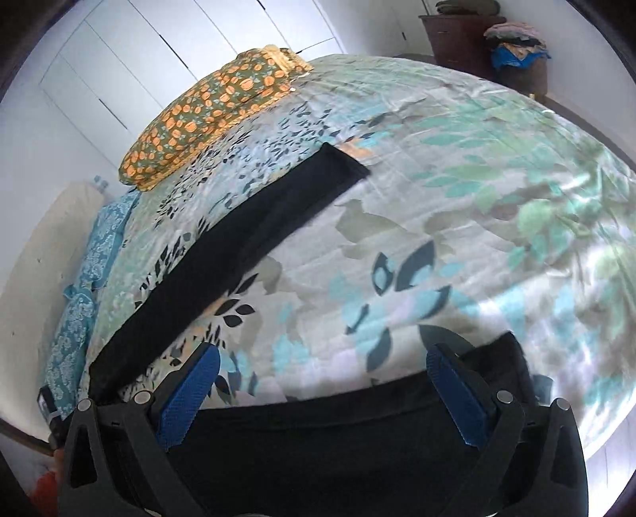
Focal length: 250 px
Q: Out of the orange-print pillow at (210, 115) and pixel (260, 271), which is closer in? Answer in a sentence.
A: Comparing the orange-print pillow at (210, 115) with pixel (260, 271), the nearer to the camera is pixel (260, 271).
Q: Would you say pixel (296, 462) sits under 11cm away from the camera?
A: no
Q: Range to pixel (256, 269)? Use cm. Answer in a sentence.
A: Pixel (256, 269) sits 31.1cm from the camera.
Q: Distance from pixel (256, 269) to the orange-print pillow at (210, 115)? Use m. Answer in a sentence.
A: The distance separating the orange-print pillow at (210, 115) and pixel (256, 269) is roughly 0.826m.
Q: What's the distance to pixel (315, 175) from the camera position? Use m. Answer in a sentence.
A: Pixel (315, 175) lies at roughly 0.353m from the camera.
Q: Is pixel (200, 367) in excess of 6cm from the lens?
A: yes
